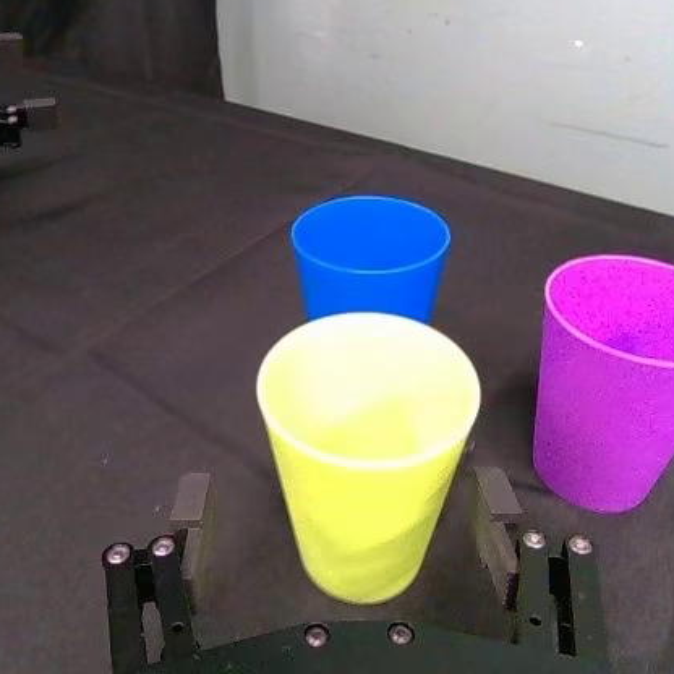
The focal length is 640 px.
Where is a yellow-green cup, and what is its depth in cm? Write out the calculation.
Location: (368, 394)
Edge pixels: (347, 313), (417, 572)
Size in pixels = √((417 − 347)² + (572 − 313)²) = 268 px
True size ≈ 8.9 cm
Depth = focal length × true size / size in pixels = 640 × 8.9 / 268 = 21.3 cm
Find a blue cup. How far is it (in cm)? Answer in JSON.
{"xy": [371, 251], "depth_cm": 29.9}
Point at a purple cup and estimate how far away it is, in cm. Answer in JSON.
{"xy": [645, 337], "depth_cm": 24.6}
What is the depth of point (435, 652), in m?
0.115
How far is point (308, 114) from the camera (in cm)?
95.3
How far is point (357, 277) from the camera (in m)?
0.235
